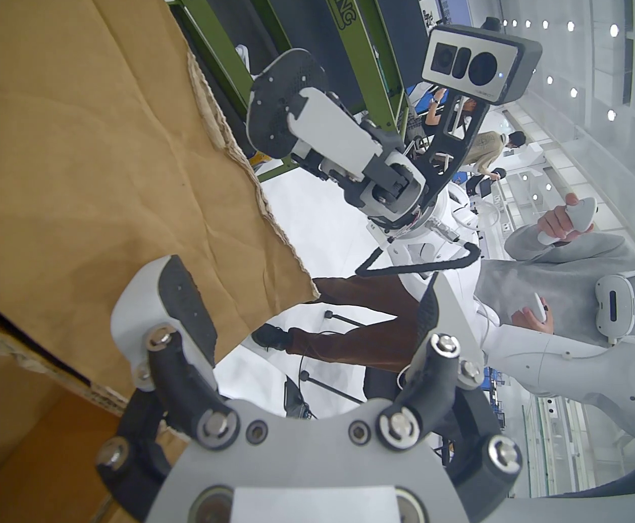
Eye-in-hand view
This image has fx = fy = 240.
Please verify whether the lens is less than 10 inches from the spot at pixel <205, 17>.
No.
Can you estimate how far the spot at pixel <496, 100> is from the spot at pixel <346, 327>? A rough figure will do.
66 inches.
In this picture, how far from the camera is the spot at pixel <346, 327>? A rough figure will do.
68 inches.
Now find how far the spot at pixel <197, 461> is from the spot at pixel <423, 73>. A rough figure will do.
10 inches.
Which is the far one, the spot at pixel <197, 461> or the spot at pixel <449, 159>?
The spot at pixel <449, 159>.
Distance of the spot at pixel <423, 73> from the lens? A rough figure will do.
7 inches.
